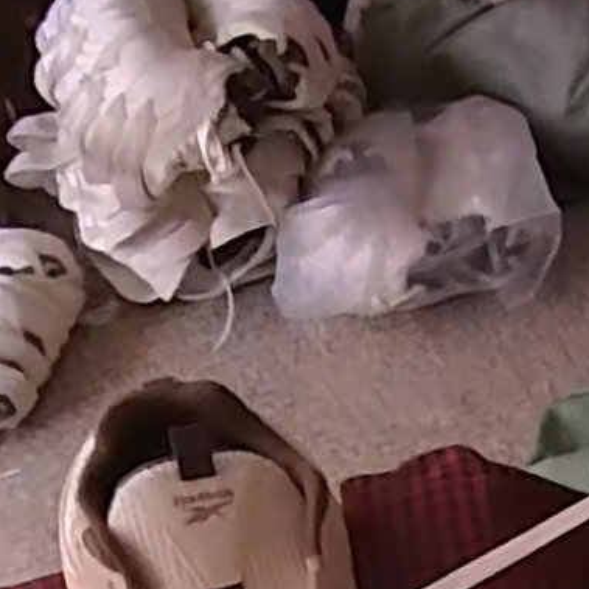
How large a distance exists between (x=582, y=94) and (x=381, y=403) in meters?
0.522

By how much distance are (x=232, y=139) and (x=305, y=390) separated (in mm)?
310

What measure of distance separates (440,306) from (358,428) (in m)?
0.233

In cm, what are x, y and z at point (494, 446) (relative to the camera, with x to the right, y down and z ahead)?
(21.8, 16.6, 109.9)

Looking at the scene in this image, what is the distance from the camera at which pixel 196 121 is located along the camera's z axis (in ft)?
3.926

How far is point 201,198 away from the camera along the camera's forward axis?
4.336 feet

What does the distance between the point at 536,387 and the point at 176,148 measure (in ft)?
1.642

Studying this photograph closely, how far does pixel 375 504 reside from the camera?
489 millimetres

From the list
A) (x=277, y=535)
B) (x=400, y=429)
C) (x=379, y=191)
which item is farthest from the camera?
(x=379, y=191)

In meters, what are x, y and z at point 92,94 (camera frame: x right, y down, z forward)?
(-0.237, -0.236, 1.263)

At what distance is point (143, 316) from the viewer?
1411 millimetres

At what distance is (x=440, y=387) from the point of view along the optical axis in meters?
1.193

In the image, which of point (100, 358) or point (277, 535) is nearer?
point (277, 535)

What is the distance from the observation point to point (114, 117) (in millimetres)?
1240

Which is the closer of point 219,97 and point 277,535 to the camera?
point 277,535

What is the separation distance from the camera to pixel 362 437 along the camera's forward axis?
45.01 inches

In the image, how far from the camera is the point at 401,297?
1.243 meters

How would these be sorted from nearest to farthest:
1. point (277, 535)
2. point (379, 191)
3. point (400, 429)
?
point (277, 535), point (400, 429), point (379, 191)

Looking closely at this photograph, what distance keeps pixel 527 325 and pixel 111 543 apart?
0.914 metres

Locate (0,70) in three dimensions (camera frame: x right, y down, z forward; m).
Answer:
(-0.475, -0.363, 1.753)

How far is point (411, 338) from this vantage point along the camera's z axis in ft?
4.193

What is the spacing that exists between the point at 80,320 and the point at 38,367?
0.160 meters
